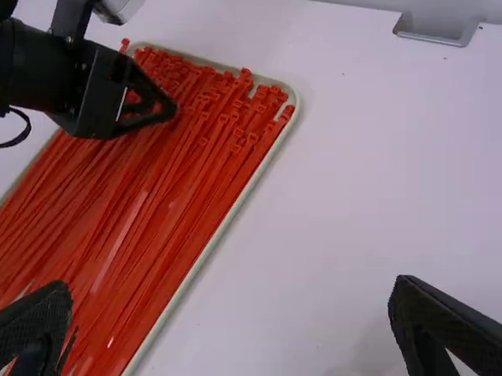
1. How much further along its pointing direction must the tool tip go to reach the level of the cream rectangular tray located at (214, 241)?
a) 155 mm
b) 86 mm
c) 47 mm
a) 155 mm
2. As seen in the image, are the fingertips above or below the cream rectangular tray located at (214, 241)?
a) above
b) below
b) below
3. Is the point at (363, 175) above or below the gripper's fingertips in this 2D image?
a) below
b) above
b) above
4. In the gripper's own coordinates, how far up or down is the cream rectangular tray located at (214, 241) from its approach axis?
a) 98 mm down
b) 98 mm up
a) 98 mm down
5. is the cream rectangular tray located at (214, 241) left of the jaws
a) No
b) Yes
b) Yes
